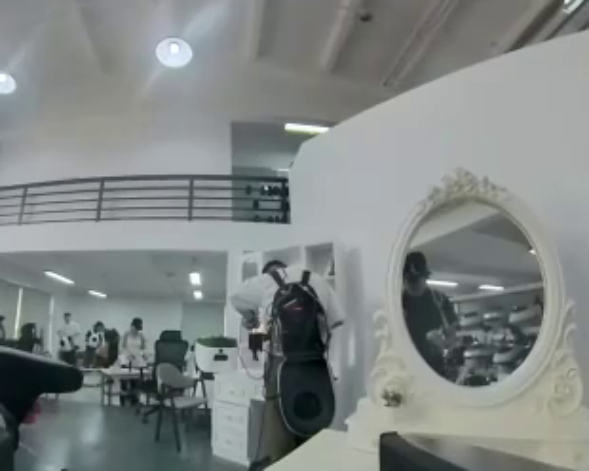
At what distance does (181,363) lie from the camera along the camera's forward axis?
9.795 ft

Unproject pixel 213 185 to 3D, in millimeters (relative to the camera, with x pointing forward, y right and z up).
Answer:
(4429, -1218, 816)

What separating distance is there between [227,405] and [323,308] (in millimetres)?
1249

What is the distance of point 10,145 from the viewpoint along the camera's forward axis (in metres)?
3.505

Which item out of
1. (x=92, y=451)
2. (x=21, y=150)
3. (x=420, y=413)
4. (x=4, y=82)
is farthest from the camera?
(x=21, y=150)

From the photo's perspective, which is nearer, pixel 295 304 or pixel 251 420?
pixel 295 304

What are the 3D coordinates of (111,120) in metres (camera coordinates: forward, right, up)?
(4.198, -2.932, 2.125)

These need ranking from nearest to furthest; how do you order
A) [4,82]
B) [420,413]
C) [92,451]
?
1. [420,413]
2. [92,451]
3. [4,82]

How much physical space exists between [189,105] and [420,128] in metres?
3.969

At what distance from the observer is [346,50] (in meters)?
5.106

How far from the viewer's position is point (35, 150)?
11.891 ft

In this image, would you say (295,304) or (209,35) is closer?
(295,304)

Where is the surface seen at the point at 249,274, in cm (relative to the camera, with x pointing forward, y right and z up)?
(270.5, -41.1, -36.4)

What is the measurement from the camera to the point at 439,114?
1725 mm

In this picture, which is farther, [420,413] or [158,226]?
[158,226]

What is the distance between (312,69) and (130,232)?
4452 mm

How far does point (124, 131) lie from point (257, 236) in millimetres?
2847

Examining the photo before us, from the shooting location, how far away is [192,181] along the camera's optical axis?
4320mm

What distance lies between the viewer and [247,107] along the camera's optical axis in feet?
15.950

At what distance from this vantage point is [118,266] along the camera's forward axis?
4.141 m

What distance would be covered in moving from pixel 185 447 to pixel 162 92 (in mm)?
5278

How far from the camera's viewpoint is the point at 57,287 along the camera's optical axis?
4.436 meters

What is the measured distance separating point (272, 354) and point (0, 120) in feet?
20.244
